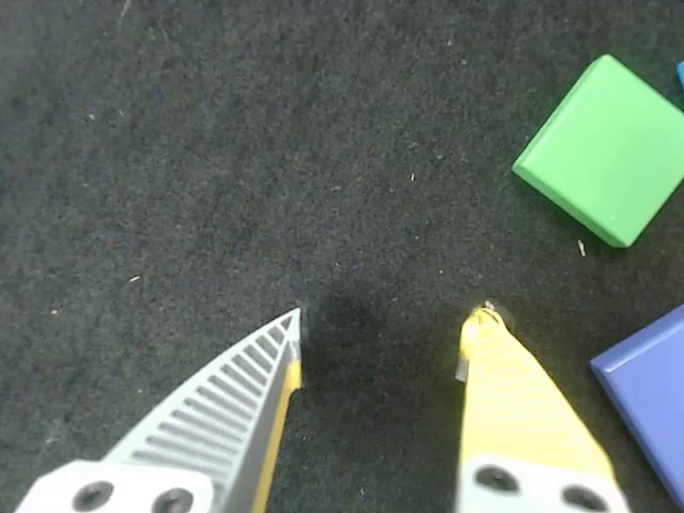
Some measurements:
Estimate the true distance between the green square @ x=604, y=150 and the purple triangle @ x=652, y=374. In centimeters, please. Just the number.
5.9

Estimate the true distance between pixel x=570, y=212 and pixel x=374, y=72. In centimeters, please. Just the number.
6.2

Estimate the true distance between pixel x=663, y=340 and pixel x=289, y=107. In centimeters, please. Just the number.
11.4

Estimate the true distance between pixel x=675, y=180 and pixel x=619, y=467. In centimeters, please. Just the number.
7.7

